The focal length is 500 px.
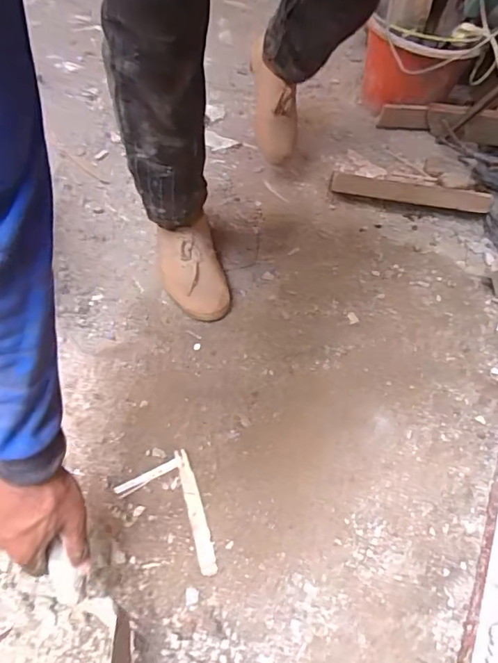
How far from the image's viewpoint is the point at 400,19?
106.5 centimetres

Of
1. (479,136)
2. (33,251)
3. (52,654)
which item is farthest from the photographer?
(479,136)

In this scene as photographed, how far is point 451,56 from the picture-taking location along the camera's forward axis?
0.990 meters

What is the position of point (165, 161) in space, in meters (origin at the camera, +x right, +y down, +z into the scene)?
(-0.102, -0.208, 0.609)

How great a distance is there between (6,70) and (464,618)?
66.2cm

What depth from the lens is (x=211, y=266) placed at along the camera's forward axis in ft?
2.633

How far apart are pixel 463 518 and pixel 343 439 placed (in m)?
0.177

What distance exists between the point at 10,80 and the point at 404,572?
61.6cm

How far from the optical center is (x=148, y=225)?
926 millimetres

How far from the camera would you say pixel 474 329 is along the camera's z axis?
2.783 ft

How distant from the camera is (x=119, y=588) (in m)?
0.571

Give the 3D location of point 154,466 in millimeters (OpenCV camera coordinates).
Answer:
(-122, 174, 641)

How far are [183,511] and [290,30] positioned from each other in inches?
28.71

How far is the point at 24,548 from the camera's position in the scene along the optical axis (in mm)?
438

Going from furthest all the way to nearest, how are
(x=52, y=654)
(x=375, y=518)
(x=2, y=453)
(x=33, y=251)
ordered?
(x=375, y=518) > (x=52, y=654) > (x=2, y=453) > (x=33, y=251)

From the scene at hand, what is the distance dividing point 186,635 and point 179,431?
0.234 meters

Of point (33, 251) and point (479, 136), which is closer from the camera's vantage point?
point (33, 251)

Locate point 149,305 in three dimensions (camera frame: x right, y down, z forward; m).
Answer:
(-0.162, -0.042, 0.810)

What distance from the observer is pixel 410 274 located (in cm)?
90.3

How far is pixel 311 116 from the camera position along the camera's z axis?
49.96 inches

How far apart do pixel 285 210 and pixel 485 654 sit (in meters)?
0.771

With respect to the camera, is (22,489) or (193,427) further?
(193,427)

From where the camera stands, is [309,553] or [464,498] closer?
[309,553]
